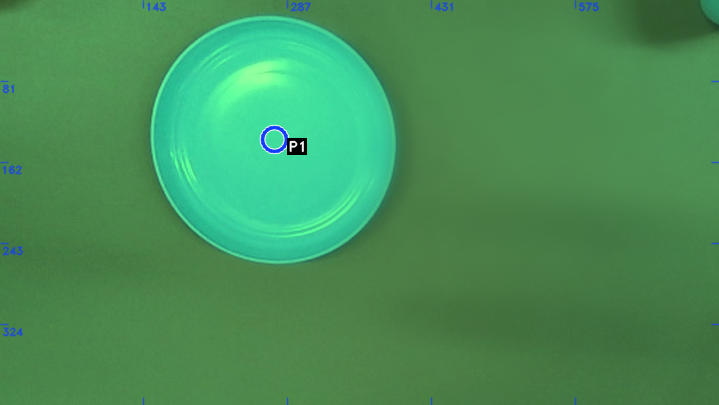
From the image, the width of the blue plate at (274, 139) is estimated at 20.0 cm.
